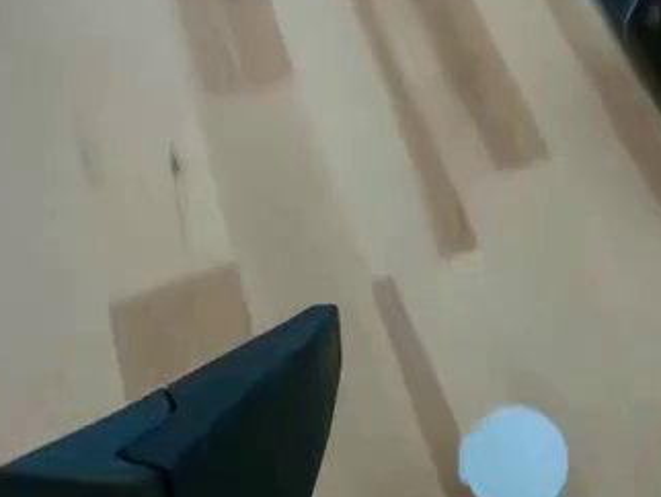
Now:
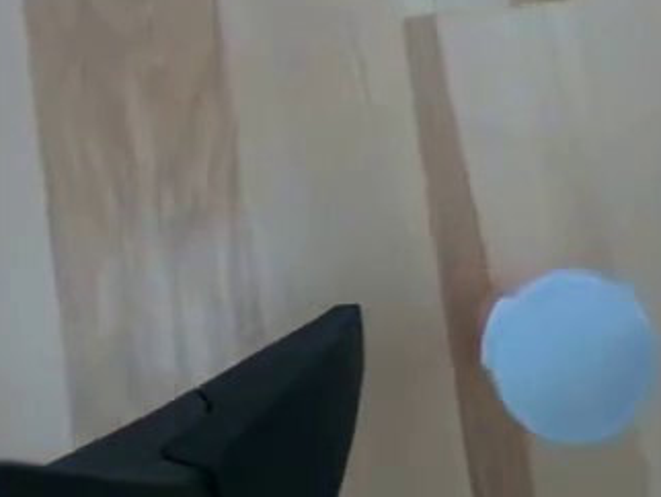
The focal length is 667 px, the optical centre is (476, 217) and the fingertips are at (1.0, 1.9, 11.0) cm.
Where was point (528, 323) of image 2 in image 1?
[484, 441]
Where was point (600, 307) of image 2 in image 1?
[526, 420]
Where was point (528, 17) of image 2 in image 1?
[453, 263]
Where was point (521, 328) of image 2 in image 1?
[480, 446]
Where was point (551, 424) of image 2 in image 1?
out of view
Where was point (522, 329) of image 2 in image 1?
[481, 446]
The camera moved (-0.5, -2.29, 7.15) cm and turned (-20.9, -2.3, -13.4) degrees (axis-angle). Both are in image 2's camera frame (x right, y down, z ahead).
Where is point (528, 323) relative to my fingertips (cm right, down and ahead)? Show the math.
In image 1: (484, 441)
Lens distortion: small
Without the rotation = (484, 441) rotated by (20.9, 2.3, 13.4) degrees = (488, 191)
Disparity in y = 191 − 323 = -132 px
Pixels from centre = 191 − 217 = -26 px
Depth = (focal length × move down − pixels from centre × move ahead) ÷ disparity = (667 × (-2.29) − (-26) × 7.15) ÷ (-132) = (-1527.43 − (-185.9)) ÷ (-132) = -1341.53 ÷ (-132) = 10.2 cm
Right of the camera = (x − centre x) × depth ÷ focal length = (528 − 476) × 10.2 ÷ 667 = 0.8 cm
Down from the camera = (y − centre y) × depth ÷ focal length = (323 − 217) × 10.2 ÷ 667 = 1.6 cm
Offset = (right, down, depth) − fingertips = (0.8, 1.6, 10.2) − (1.0, 1.9, 11.0) = (-0.2, -0.3, -0.8) cm
Between the fingers? yes
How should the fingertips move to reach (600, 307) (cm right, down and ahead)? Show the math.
In image 1: (526, 420)
Lens distortion: small
Without the rotation = (526, 420) rotated by (20.9, 2.3, 13.4) degrees = (532, 182)
Disparity in y = 182 − 307 = -125 px
Pixels from centre = 182 − 217 = -35 px
Depth = (focal length × move down − pixels from centre × move ahead) ÷ disparity = (667 × (-2.29) − (-35) × 7.15) ÷ (-125) = (-1527.43 − (-250.25)) ÷ (-125) = -1277.18 ÷ (-125) = 10.2 cm
Right of the camera = (x − centre x) × depth ÷ focal length = (600 − 476) × 10.2 ÷ 667 = 1.9 cm
Down from the camera = (y − centre y) × depth ÷ focal length = (307 − 217) × 10.2 ÷ 667 = 1.4 cm
Offset = (right, down, depth) − fingertips = (1.9, 1.4, 10.2) − (1.0, 1.9, 11.0) = (0.9, -0.5, -0.8) cm
Between the fingers? yes
